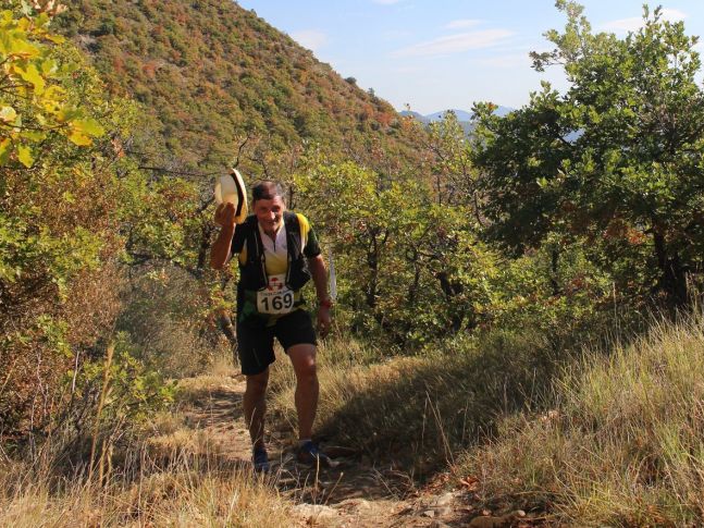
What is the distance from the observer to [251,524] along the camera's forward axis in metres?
2.59

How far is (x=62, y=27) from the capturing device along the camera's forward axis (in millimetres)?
33123

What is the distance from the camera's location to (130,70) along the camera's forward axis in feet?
117

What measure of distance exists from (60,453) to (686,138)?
506 cm

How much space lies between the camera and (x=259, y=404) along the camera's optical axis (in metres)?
4.01

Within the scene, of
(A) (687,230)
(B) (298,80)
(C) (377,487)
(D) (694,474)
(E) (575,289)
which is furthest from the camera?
(B) (298,80)

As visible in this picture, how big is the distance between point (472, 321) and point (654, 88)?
2.98m

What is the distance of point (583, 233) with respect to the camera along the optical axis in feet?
16.2

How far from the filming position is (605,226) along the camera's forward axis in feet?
15.4

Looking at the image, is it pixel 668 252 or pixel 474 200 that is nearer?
pixel 668 252

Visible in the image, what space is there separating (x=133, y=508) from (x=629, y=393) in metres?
2.54

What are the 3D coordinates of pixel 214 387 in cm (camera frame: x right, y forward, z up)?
(-180, 794, -162)

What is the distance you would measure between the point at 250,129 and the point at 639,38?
32222 millimetres

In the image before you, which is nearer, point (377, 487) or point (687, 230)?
point (377, 487)

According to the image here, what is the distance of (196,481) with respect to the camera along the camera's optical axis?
10.5ft

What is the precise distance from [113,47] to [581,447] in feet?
130

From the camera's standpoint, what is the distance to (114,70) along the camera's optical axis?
3409 centimetres

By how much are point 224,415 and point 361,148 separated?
19.3 m

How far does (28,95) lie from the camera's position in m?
2.24

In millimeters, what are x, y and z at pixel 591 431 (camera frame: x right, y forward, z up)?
(1176, 2987, -824)

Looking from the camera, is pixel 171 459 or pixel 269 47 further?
pixel 269 47

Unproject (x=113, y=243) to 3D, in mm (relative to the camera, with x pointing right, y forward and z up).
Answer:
(-2305, 5829, 200)

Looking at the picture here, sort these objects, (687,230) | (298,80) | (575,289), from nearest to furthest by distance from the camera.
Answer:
(687,230)
(575,289)
(298,80)
